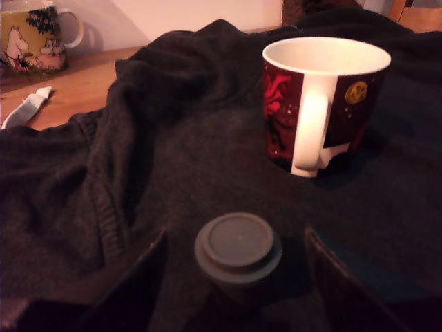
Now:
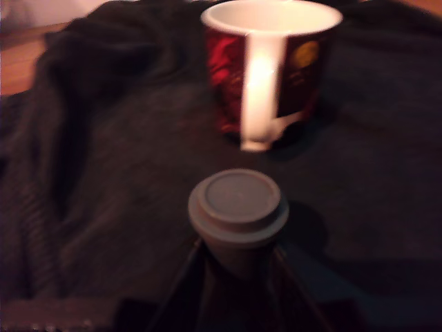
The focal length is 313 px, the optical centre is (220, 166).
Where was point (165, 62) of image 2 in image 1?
[219, 89]
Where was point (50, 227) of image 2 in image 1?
[121, 232]
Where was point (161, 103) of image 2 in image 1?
[215, 126]
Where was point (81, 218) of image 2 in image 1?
[147, 226]
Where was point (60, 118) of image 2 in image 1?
[130, 137]
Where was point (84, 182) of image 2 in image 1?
[148, 195]
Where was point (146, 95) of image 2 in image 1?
[202, 119]
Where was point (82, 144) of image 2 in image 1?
[146, 161]
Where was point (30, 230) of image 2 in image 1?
[105, 234]
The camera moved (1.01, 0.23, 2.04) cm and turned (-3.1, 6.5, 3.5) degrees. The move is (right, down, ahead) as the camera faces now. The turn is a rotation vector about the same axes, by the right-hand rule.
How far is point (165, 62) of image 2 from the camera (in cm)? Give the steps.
In image 1: (219, 89)
Lens distortion: small
Without the rotation = (219, 89) rotated by (3.1, -6.5, -3.5) degrees = (178, 71)
Parallax in x = 178 - 165 = 13 px
Pixels from centre = 178 - 220 = -42 px
Depth = (focal length * move right - pixels from centre * move ahead) / parallax = (313 * 1.01 - (-42) * 2.04) / 13 = (316.13 - (-85.68)) / 13 = 401.81 / 13 = 30.9 cm
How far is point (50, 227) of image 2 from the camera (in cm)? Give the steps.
In image 1: (121, 232)
Lens distortion: small
Without the rotation = (121, 232) rotated by (3.1, -6.5, -3.5) degrees = (86, 224)
Parallax in x = 86 - 50 = 36 px
Pixels from centre = 86 - 220 = -134 px
Depth = (focal length * move right - pixels from centre * move ahead) / parallax = (313 * 1.01 - (-134) * 2.04) / 36 = (316.13 - (-273.36)) / 36 = 589.49 / 36 = 16.4 cm
